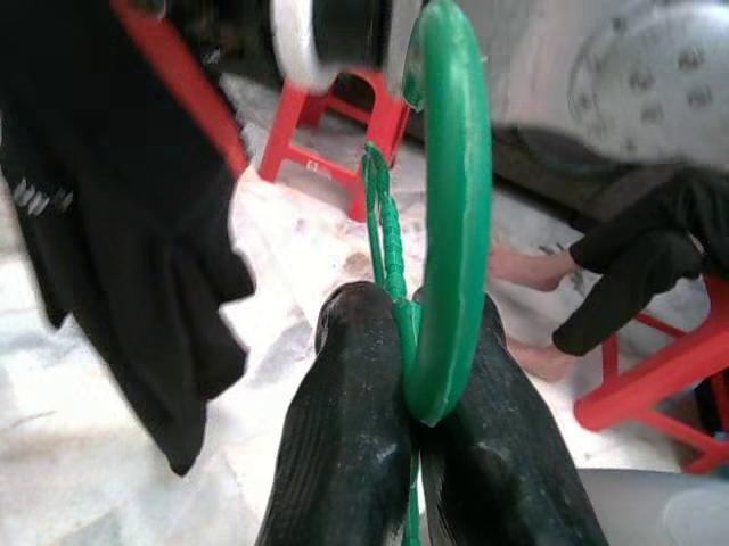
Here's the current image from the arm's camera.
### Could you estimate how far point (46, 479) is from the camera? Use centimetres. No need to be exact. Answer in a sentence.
Point (46, 479) appears at a camera distance of 72 centimetres.

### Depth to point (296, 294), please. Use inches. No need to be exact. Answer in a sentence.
Along the camera's viewing axis, point (296, 294) is 43 inches out.

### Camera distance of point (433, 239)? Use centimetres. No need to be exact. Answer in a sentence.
Looking through the camera, point (433, 239) is about 5 centimetres away.

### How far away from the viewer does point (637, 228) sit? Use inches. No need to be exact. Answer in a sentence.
Seen from the camera, point (637, 228) lies at a depth of 40 inches.

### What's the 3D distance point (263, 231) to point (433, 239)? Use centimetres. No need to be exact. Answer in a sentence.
distance from point (263, 231) to point (433, 239) is roughly 116 centimetres

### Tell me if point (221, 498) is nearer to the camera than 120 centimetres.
Yes.

